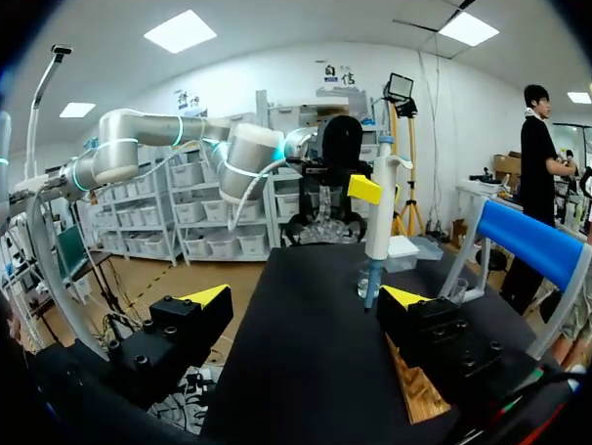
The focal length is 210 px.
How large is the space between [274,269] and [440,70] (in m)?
3.159

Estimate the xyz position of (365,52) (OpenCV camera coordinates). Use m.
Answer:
(0.836, -2.098, 1.791)

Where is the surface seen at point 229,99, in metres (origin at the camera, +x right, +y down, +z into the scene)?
(-0.849, -1.512, 2.133)

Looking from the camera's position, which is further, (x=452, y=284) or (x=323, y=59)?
(x=323, y=59)

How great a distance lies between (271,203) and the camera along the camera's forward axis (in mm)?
1959

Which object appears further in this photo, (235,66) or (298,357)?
(235,66)

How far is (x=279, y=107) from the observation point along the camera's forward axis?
1.661m

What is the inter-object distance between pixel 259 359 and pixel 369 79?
268.6cm

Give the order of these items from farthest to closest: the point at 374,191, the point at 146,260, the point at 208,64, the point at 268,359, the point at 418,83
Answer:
the point at 146,260, the point at 208,64, the point at 418,83, the point at 268,359, the point at 374,191

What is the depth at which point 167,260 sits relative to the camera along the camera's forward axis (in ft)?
7.934

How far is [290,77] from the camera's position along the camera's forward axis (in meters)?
2.000

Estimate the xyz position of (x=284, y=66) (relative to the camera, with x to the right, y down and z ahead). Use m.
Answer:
(-0.160, -1.855, 1.960)

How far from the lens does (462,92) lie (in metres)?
1.731

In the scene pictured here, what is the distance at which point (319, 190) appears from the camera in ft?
5.452

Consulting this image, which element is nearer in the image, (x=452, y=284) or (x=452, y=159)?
(x=452, y=284)

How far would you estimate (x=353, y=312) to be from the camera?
1.447 ft

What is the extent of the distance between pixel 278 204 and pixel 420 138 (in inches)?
74.57

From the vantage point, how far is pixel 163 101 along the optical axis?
7.145 ft

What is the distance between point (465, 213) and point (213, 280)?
3.276 metres

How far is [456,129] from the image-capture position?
193.3 cm

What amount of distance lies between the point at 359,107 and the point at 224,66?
181.8 cm

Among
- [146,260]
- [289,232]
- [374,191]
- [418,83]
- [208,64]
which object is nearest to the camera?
[374,191]

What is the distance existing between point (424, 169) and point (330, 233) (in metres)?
1.599
